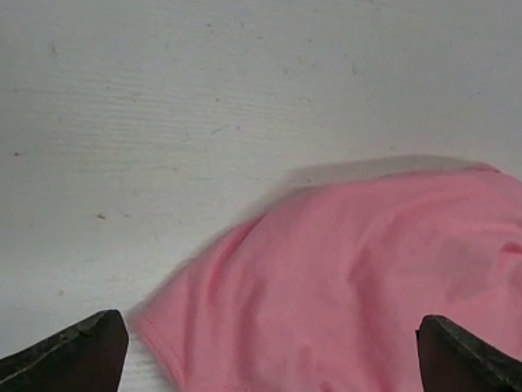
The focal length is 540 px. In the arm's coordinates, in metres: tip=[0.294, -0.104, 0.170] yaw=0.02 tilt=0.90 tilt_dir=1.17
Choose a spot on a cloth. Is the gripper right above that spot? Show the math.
Cloth: at (281, 335)
Spot straight below the gripper: (148, 273)
Offset right in the image ≈ 0.070 m
Offset up in the image ≈ -0.037 m
Image right, in the arm's axes = (cos(yaw), sin(yaw)) = (cos(0.02), sin(0.02)) = (1.000, 0.020)
Image up, in the arm's axes = (-sin(yaw), cos(yaw)) = (-0.020, 1.000)
Move = offset right × image right + offset up × image up = 0.070 × (1.000, 0.020) + (-0.037) × (-0.020, 1.000) = (0.071, -0.036) m
New position = tip + move = (0.294, -0.104) + (0.071, -0.036) = (0.365, -0.140) m
Distance to move = √(0.071² + (-0.036)²) = 0.080 m
Lined up (within 0.02 m)? 0.080 ≥ 0.02, so no
